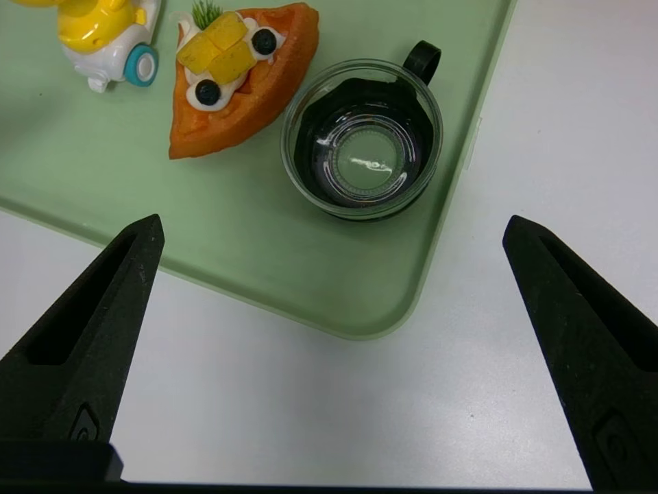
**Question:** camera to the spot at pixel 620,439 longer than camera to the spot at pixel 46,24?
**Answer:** no

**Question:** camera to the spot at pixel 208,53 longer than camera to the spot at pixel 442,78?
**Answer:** no

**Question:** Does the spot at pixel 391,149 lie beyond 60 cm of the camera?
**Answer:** no

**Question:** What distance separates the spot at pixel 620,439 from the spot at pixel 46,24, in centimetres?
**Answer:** 39.2

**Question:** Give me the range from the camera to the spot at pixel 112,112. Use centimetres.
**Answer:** 29.3

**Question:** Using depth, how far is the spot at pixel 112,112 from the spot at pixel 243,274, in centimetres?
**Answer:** 14.6

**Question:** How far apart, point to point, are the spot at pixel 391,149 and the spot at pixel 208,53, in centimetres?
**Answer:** 11.2

